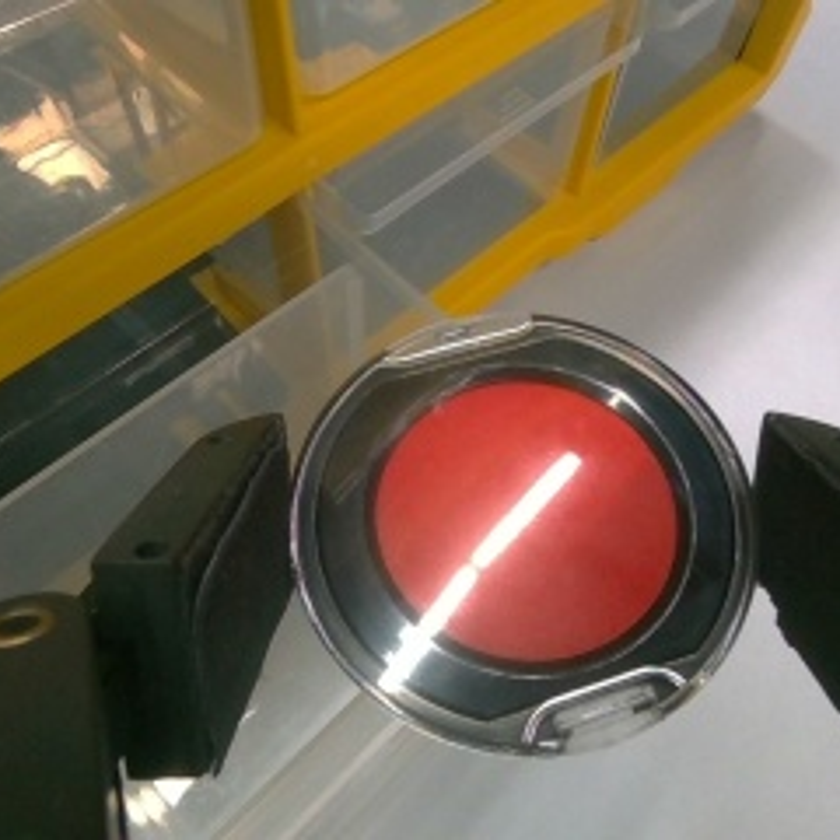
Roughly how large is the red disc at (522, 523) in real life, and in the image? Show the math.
Physical size ≈ 3.5 cm
Endpoints: (376, 523), (677, 523)
Size in the image = 677 - 376 = 301 px
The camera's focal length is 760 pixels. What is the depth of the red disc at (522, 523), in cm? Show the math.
Depth = focal length · physical size / size in the image = 760 · 3.5 / 301 = 8.8 cm
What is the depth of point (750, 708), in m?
0.22
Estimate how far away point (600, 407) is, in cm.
9.4
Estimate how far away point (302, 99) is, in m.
0.15
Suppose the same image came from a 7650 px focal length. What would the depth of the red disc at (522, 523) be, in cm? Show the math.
Depth = focal length · physical size / size in the image = 7650 · 3.5 / 301 = 89.0 cm
